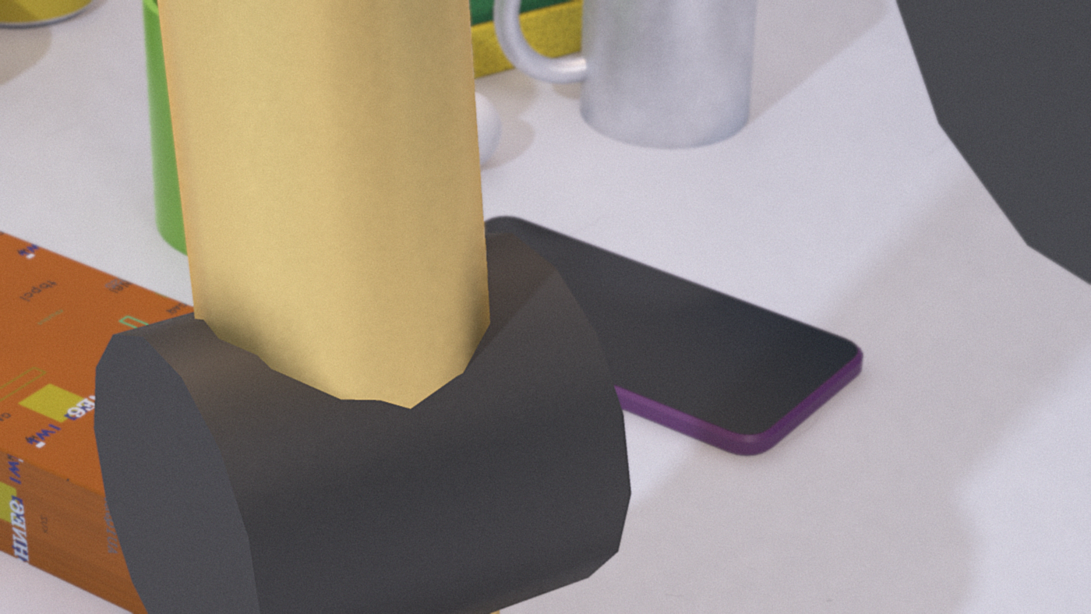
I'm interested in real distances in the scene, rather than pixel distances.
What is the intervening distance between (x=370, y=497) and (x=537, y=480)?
43 mm

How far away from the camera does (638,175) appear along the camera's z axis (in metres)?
1.014

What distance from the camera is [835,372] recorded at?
87.7 centimetres

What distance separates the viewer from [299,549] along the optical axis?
56.0 cm

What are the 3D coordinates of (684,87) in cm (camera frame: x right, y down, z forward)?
(5.5, -8.6, 102.0)

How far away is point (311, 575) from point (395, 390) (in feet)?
0.145

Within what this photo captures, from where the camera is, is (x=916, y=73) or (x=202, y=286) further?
(x=916, y=73)

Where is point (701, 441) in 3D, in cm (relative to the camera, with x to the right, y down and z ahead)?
(5.1, 4.4, 85.3)

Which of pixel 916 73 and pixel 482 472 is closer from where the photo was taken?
pixel 482 472

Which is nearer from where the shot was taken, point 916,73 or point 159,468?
point 159,468

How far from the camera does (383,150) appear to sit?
550 mm

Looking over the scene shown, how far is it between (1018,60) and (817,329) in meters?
0.601

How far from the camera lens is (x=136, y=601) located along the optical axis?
2.506 feet

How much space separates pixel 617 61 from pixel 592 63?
0.016 metres

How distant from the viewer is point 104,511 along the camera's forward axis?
0.754m

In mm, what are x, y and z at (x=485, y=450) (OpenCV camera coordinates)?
(-13, 32, 580)

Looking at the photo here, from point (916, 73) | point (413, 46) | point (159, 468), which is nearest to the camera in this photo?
point (413, 46)

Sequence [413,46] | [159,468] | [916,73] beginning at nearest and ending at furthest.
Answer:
[413,46] → [159,468] → [916,73]

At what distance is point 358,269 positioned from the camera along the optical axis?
0.558m

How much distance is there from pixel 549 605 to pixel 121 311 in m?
0.175

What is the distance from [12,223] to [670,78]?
259 mm

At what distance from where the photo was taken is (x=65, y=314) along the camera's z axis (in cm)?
83.7

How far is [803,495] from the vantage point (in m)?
0.829
